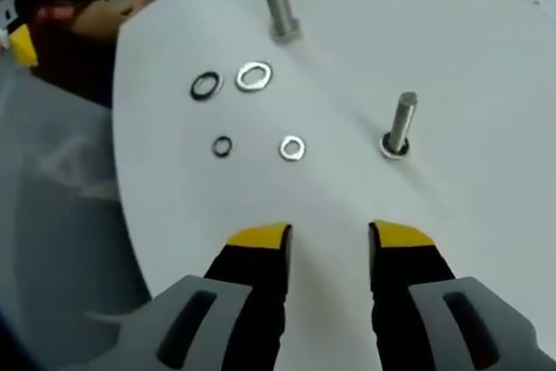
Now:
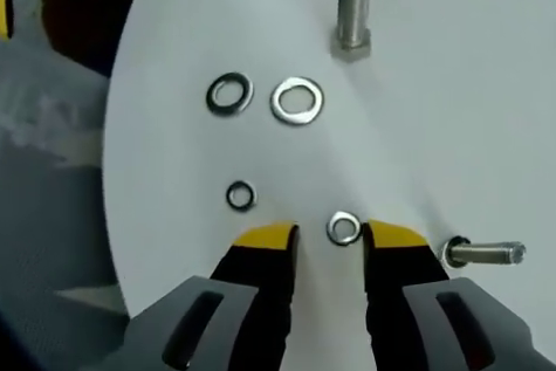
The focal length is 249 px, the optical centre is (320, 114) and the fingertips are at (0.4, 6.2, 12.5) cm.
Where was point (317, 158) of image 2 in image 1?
[273, 108]
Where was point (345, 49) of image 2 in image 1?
[282, 35]
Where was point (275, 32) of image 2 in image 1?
[232, 39]
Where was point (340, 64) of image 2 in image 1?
[281, 46]
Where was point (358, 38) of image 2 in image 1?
[290, 24]
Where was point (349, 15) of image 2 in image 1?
[277, 10]
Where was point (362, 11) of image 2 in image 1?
[286, 5]
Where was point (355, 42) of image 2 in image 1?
[288, 28]
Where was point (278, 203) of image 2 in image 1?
[248, 145]
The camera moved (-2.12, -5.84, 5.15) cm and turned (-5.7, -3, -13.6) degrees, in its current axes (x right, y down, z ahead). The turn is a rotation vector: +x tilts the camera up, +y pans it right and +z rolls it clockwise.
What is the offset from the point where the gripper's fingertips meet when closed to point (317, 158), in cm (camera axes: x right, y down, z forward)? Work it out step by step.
In image 1: (273, 108)
Lens distortion: small
With the camera's turn undone = (273, 108) rotated by (5.7, 3, 13.6) degrees = (292, 74)
Shift in y = 74 - 158 = -84 px
Pixels from centre = 74 - 114 = -40 px
Depth = (focal length * move down - pixels from centre * move ahead) / shift = (249 * (-5.84) - (-40) * 5.15) / (-84) = (-1454.16 - (-206)) / (-84) = -1248.16 / (-84) = 14.9 cm
Right of the camera = (x - centre x) * depth / focal length = (317 - 320) * 14.9 / 249 = -0.2 cm
Down from the camera = (y - centre y) * depth / focal length = (158 - 114) * 14.9 / 249 = 2.6 cm
Offset = (right, down, depth) - fingertips = (-0.2, 2.6, 14.9) - (0.4, 6.2, 12.5) = (-0.6, -3.6, 2.4) cm
Between the fingers? no
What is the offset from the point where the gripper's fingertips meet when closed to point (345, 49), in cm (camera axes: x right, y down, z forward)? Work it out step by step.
In image 1: (282, 35)
Lens distortion: too large to triangulate
Estimated depth: about 17.0 cm
Right of the camera: about 1.8 cm
Down from the camera: about -4.6 cm
Offset = (right, down, depth) - fingertips = (1.8, -4.6, 17.0) - (0.4, 6.2, 12.5) = (1.4, -10.8, 4.5) cm
Between the fingers? no
